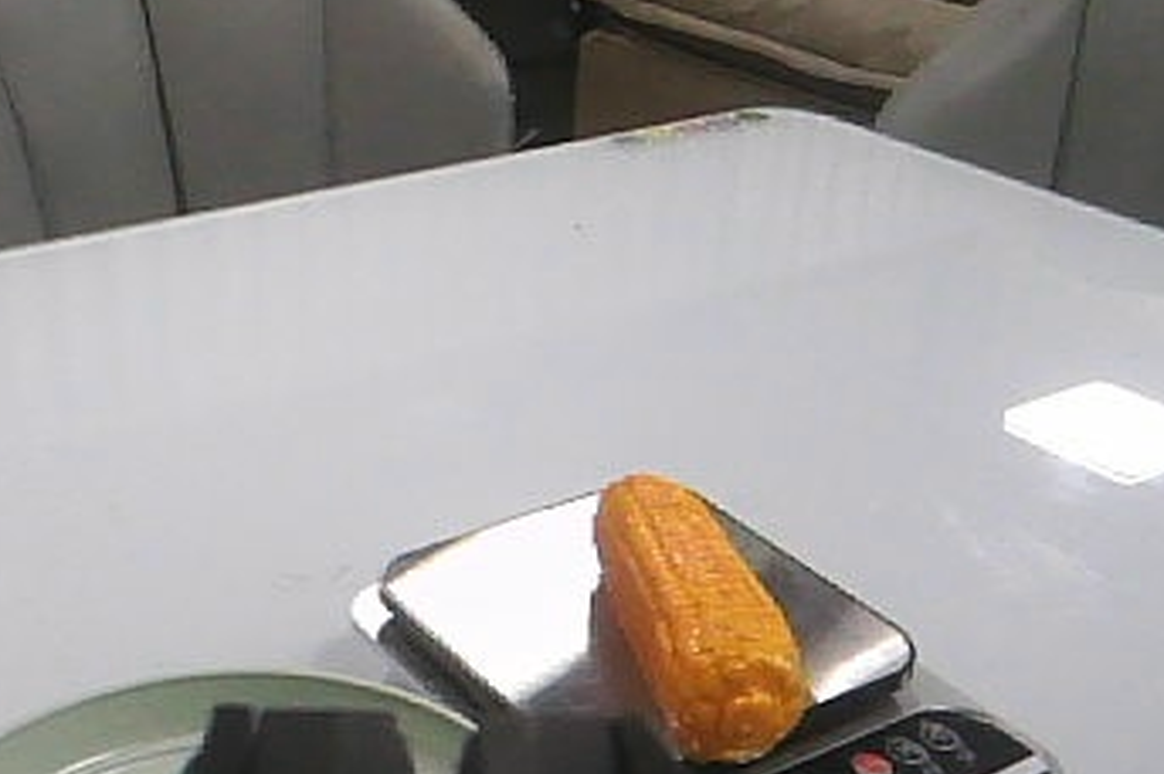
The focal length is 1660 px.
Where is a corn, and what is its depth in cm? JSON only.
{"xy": [710, 636], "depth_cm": 47.2}
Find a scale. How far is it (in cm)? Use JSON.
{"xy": [897, 772], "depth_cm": 50.3}
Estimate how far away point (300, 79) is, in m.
1.295
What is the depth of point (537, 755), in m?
0.110
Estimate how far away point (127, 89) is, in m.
1.260
